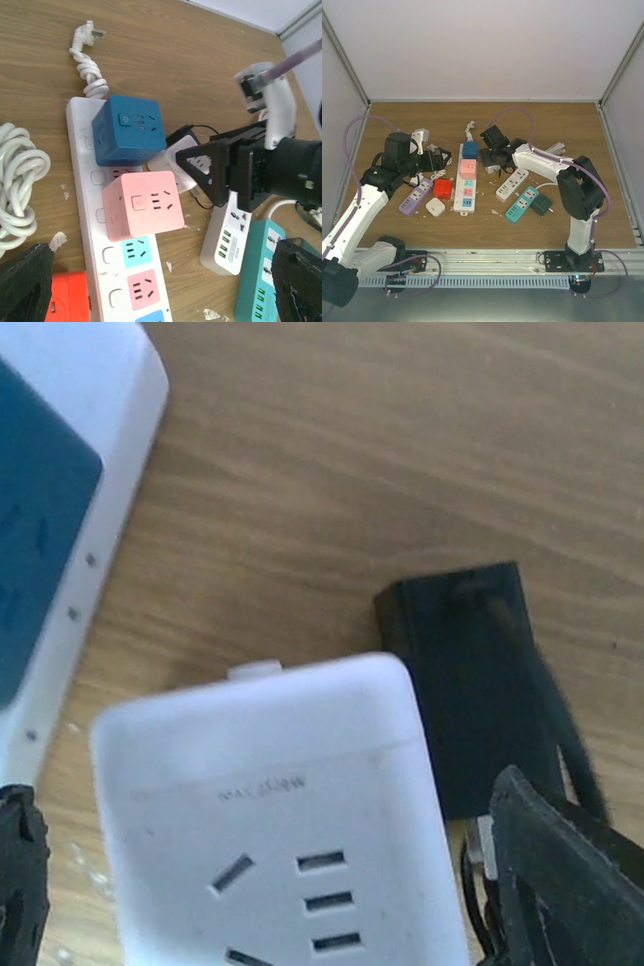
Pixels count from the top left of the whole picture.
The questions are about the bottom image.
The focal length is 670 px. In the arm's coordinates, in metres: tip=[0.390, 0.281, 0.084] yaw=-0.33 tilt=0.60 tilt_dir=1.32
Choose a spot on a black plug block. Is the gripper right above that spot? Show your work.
Black plug block: at (468, 673)
Spot straight below the gripper: (274, 805)
Gap right in the image ≈ 0.037 m
Gap up in the image ≈ 0.021 m
Image right, in the arm's axes = (cos(yaw), sin(yaw)) = (cos(-0.33), sin(-0.33)) = (0.946, -0.324)
Image up, in the arm's axes = (-sin(yaw), cos(yaw)) = (0.324, 0.946)
Move = gap right · image right + gap up · image up = 0.037 · (0.946, -0.324) + 0.021 · (0.324, 0.946) = (0.042, 0.008) m
Target = tip + move = (0.390, 0.281) + (0.042, 0.008) = (0.432, 0.289) m
Distance to move = √(0.042² + 0.008²) = 0.043 m
Lined up (within 0.02 m)? 0.043 ≥ 0.02, so no
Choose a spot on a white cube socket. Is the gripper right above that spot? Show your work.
White cube socket: at (273, 836)
Spot straight below the gripper: (274, 805)
Gap right in the image ≈ -0.001 m
Gap up in the image ≈ -0.004 m
Image right, in the arm's axes = (cos(yaw), sin(yaw)) = (cos(-0.33), sin(-0.33)) = (0.946, -0.324)
Image up, in the arm's axes = (-sin(yaw), cos(yaw)) = (0.324, 0.946)
Move = gap right · image right + gap up · image up = -0.001 · (0.946, -0.324) + (-0.004) · (0.324, 0.946) = (-0.002, -0.003) m
Target = tip + move = (0.390, 0.281) + (-0.002, -0.003) = (0.388, 0.278) m
Distance to move = √((-0.002)² + (-0.003)²) = 0.004 m
Lined up (within 0.02 m)? 0.004 < 0.02, so yes
